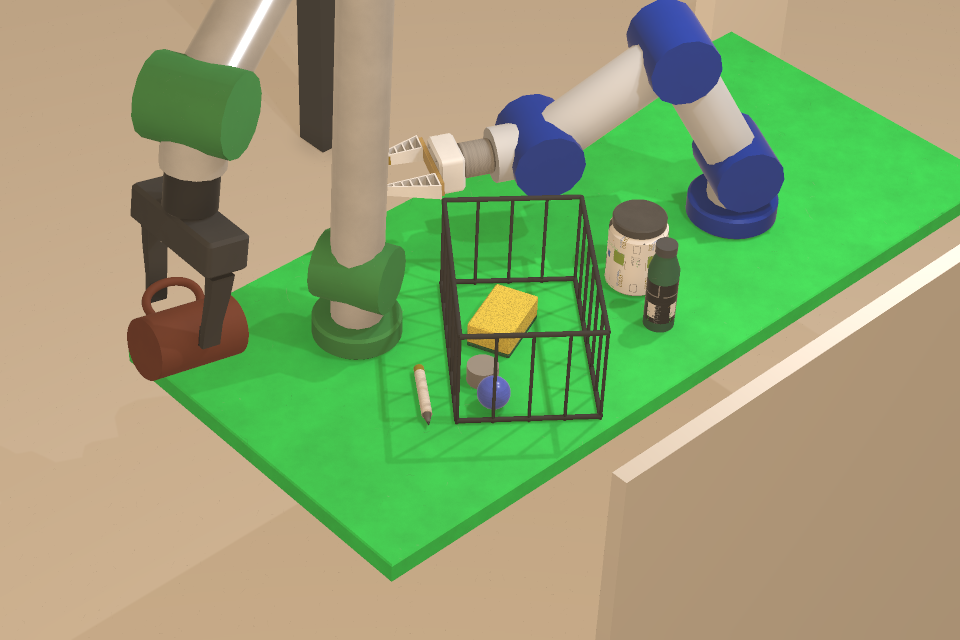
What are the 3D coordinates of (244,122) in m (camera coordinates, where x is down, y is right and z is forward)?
(-0.202, -0.241, 2.202)

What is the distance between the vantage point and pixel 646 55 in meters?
2.895

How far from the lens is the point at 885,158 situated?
10.703 ft

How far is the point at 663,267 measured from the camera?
2866 millimetres

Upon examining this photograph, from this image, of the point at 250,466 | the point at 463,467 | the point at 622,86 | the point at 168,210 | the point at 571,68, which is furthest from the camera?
the point at 571,68

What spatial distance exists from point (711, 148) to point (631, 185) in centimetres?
20.3

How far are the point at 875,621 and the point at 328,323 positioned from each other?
815 mm

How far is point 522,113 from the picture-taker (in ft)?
9.725

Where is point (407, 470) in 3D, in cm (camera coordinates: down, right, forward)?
(18.9, -9.1, 271.2)

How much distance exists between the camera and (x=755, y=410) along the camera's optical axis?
7.341 feet

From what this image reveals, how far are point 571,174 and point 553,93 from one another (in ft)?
6.779

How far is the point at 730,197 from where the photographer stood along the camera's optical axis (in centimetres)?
305.1

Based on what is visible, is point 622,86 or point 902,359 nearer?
point 902,359

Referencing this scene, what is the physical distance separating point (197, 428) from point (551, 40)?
5.114 ft

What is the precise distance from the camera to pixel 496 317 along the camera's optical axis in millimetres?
2886

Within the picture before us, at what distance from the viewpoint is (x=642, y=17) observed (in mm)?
2928

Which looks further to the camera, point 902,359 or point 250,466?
point 250,466
